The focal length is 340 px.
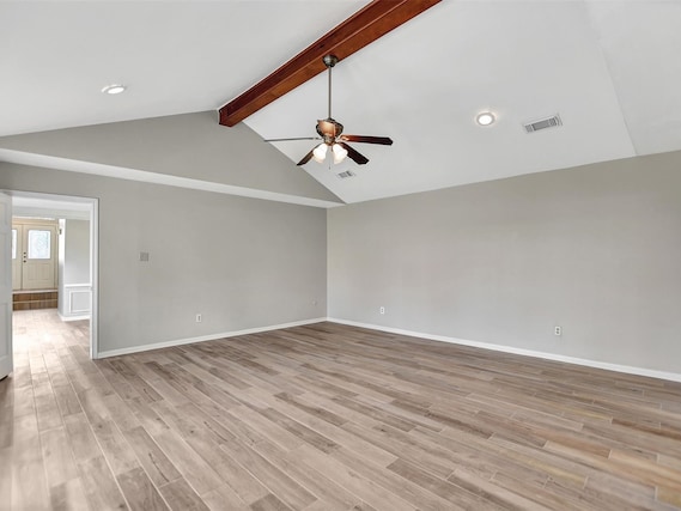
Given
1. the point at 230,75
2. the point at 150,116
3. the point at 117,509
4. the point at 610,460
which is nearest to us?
the point at 117,509

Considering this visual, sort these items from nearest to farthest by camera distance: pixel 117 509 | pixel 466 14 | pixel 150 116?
pixel 117 509, pixel 466 14, pixel 150 116

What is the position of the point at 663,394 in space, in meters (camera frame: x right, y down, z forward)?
(3.26, 1.40, 3.39)

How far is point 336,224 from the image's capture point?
24.6 feet

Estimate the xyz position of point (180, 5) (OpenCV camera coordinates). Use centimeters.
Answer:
(-100, -156, 215)

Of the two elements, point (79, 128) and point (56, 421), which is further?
point (79, 128)

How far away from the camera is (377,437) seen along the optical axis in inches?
103

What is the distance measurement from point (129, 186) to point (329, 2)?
391 cm

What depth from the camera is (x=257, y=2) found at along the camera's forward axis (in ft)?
7.95

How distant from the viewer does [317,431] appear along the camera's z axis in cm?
272

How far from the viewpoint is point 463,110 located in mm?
3896

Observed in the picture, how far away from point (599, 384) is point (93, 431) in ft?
15.9

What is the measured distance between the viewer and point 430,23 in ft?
9.59

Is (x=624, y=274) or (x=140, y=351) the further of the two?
(x=140, y=351)

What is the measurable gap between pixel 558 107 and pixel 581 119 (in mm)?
317

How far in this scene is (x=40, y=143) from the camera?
384cm

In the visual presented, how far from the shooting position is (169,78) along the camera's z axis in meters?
3.29

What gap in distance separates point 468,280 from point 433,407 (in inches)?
108

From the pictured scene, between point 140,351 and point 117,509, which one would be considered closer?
point 117,509

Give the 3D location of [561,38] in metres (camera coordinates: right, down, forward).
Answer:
(1.83, -1.79, 2.79)

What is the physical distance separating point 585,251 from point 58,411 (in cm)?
600

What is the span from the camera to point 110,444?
99.4 inches

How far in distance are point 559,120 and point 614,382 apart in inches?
116
